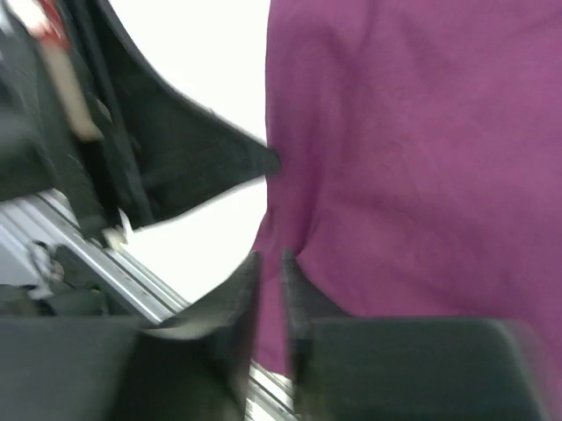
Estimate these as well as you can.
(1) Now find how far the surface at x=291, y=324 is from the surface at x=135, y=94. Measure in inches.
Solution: 4.4 inches
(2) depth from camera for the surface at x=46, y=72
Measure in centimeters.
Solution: 10.9 centimeters
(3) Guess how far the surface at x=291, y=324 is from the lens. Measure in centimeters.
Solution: 7.4 centimeters
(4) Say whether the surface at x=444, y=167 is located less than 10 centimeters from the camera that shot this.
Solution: no
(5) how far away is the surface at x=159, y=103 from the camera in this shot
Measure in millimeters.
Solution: 144 millimeters
